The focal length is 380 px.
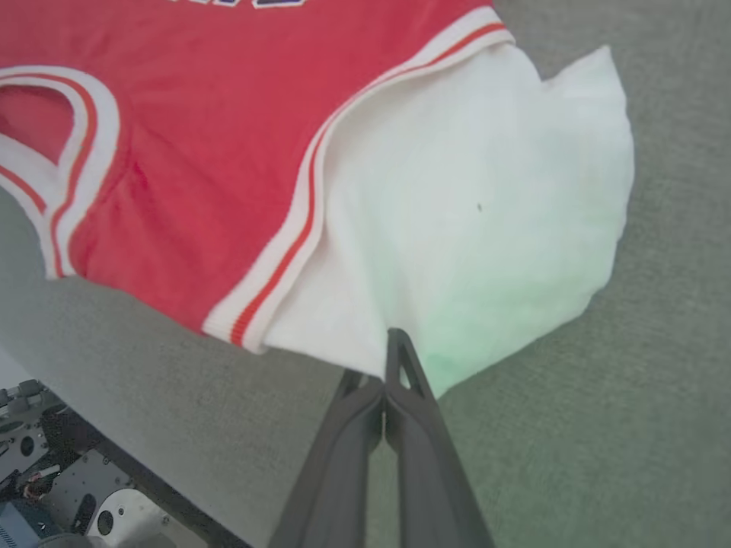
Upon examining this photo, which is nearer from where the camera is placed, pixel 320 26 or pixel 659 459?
pixel 659 459

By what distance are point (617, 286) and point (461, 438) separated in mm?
82

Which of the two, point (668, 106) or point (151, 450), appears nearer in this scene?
point (668, 106)

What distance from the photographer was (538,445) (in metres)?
0.137

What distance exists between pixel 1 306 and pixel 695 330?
1.182ft

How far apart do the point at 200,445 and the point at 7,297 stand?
16.5 centimetres

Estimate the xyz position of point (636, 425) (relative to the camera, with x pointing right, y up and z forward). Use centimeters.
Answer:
(9.7, -5.4, 12.9)

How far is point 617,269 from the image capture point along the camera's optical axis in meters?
0.136

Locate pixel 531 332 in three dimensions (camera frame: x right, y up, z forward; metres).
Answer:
(0.060, -0.021, 0.135)

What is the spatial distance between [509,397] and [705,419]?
2.61 inches

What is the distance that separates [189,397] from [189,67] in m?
0.158

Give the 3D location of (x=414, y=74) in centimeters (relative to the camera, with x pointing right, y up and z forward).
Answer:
(1.8, 7.4, 13.7)

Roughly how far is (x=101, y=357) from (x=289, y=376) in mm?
117

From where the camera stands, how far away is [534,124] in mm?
126

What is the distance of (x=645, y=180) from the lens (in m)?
0.137

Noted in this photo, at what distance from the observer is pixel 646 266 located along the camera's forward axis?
13.4 centimetres

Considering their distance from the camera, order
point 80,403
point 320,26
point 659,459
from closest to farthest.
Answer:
point 659,459
point 320,26
point 80,403

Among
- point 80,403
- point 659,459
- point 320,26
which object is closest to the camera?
point 659,459

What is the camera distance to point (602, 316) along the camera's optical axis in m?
0.136

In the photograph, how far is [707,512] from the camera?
0.394ft

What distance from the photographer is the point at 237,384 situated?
17.6cm

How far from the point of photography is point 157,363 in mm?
192

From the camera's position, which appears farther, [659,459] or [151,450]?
[151,450]
